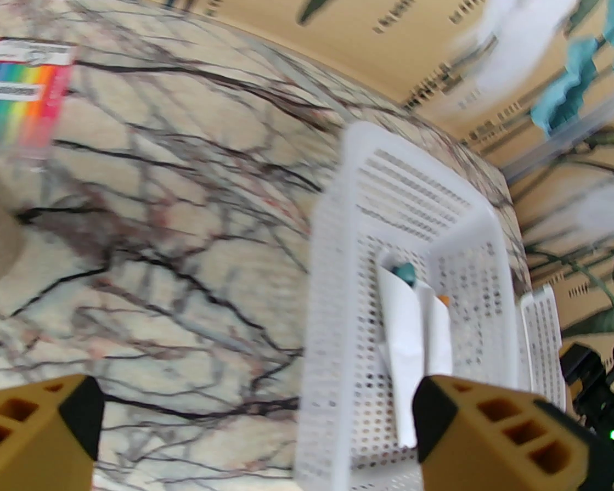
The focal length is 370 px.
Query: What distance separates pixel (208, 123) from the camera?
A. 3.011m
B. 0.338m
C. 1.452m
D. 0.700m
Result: B
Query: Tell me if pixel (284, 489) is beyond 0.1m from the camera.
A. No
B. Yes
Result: B
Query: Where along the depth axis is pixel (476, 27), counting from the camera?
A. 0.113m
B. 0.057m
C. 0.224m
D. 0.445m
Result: D
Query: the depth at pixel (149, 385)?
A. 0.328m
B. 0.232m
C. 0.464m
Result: B
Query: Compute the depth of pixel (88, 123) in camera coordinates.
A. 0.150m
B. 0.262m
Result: B
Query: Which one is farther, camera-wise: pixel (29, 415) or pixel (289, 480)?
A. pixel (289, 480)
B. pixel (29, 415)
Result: A
